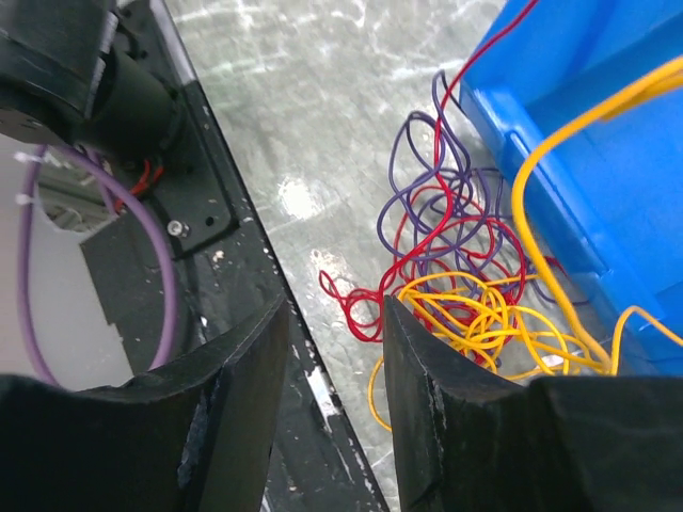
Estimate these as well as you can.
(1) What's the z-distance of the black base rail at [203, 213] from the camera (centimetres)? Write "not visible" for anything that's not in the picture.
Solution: 27.5 cm
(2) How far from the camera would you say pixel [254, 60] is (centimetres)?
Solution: 29.3 cm
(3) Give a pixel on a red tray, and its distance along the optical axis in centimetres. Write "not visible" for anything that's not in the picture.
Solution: not visible
